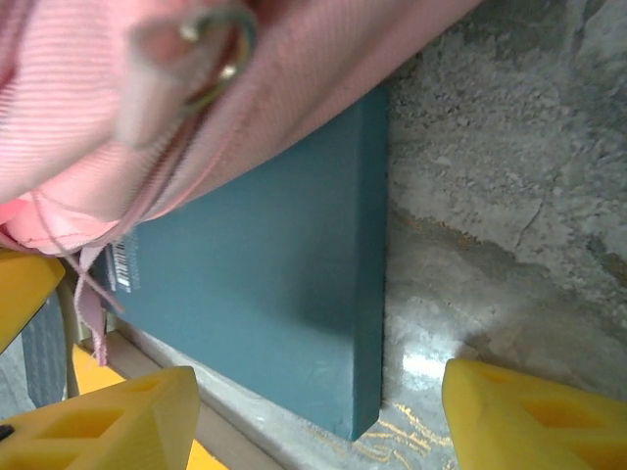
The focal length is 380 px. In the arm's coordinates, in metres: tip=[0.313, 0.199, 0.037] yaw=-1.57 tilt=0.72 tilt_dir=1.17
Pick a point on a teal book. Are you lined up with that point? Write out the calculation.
Teal book: at (264, 283)
Spot straight below the gripper: (338, 367)
Gap right in the image ≈ -0.025 m
Gap up in the image ≈ 0.019 m
Image right, in the arm's axes = (cos(yaw), sin(yaw)) = (cos(-1.57), sin(-1.57)) = (0.001, -1.000)
Image up, in the arm's axes = (-sin(yaw), cos(yaw)) = (1.000, 0.001)
Move = gap right · image right + gap up · image up = -0.025 · (0.001, -1.000) + 0.019 · (1.000, 0.001) = (0.019, 0.025) m
Target = tip + move = (0.313, 0.199) + (0.019, 0.025) = (0.332, 0.224) m
Distance to move = √(0.019² + 0.025²) = 0.031 m
Lined up (within 0.02 m)? 0.031 ≥ 0.02, so no
